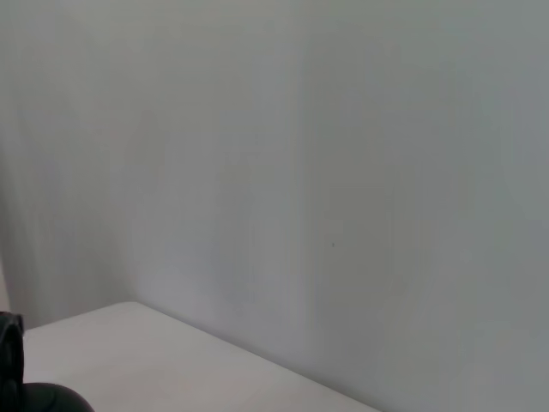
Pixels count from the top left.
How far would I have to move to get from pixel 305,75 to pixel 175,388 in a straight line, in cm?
about 35.9 cm

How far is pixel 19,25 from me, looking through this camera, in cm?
about 85.9 cm

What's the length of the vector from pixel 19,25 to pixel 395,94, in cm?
about 71.6 cm

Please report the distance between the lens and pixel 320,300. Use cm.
about 52.8 cm

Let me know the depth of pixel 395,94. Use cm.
about 41.2 cm

